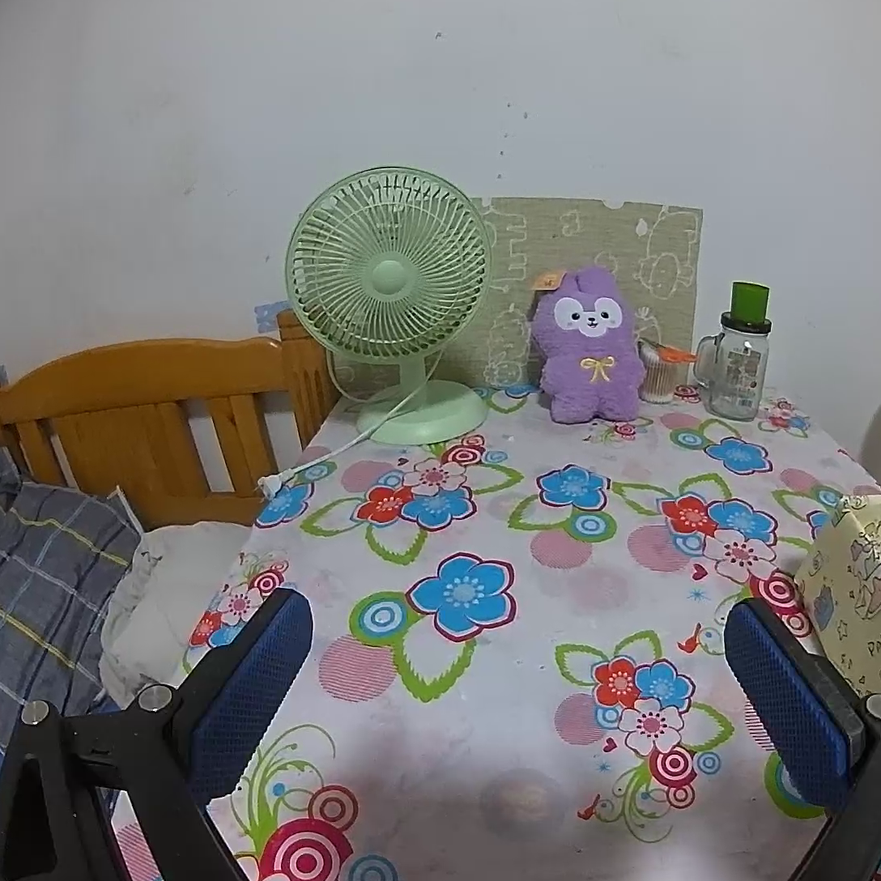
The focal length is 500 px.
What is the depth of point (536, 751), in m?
0.26
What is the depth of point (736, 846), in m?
0.19
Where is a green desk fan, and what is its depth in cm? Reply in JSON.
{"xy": [386, 259], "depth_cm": 45.1}
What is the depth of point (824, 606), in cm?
30.1
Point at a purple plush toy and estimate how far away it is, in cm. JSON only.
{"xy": [593, 372], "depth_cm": 61.7}
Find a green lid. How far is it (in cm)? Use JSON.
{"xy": [746, 295], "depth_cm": 57.9}
